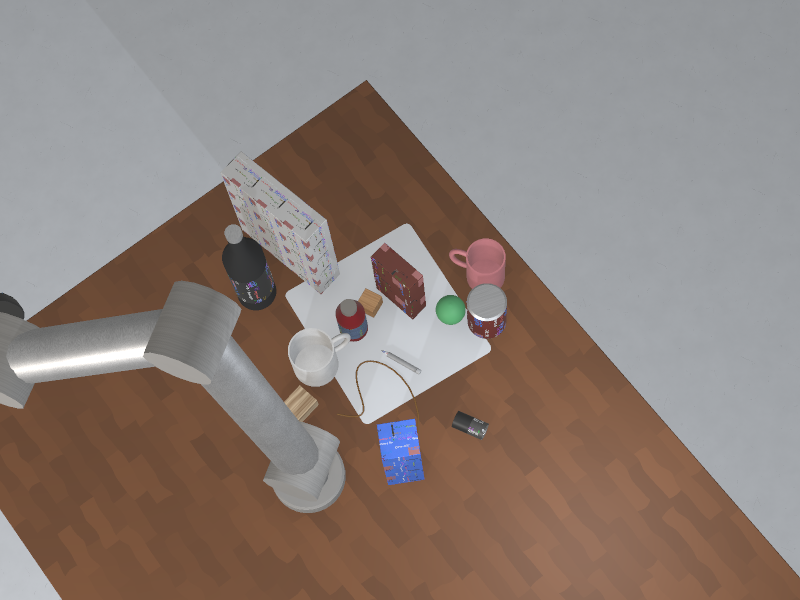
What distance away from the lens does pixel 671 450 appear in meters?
2.85

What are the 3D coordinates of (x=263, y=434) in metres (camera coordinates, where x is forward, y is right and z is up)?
(2.485, -0.218, -0.215)

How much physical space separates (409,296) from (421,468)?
31.5cm

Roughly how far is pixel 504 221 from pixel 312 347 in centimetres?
110.5

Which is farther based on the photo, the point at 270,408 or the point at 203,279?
the point at 203,279

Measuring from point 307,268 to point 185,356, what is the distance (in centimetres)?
78.9

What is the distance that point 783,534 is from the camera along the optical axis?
361.7cm

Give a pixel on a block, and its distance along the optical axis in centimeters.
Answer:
(370, 302), 293.6 centimeters

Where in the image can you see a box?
[398,281]

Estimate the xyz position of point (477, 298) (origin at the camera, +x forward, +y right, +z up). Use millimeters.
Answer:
(2849, 142, 3)

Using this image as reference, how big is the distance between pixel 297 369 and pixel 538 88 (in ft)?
4.86

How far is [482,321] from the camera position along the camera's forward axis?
2842mm

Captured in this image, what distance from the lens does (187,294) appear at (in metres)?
2.15

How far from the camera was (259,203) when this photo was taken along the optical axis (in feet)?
9.06

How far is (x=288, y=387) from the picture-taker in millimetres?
2926

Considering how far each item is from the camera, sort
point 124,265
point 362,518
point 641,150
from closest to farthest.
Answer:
point 362,518, point 124,265, point 641,150

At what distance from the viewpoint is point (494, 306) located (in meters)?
2.84

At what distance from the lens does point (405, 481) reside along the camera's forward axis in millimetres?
2843

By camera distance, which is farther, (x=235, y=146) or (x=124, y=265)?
(x=235, y=146)
